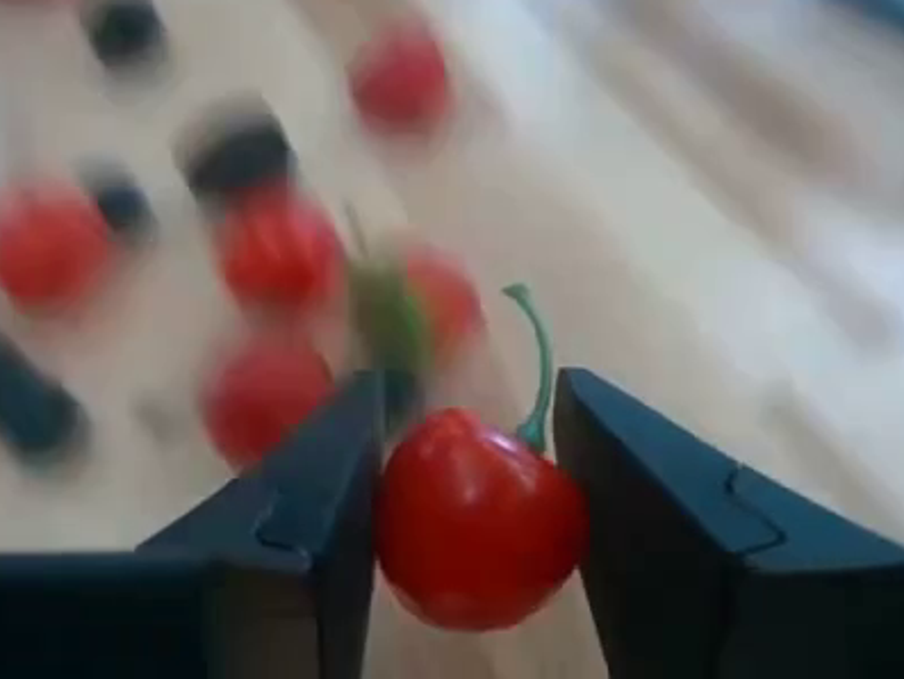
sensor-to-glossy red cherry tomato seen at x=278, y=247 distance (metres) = 0.14
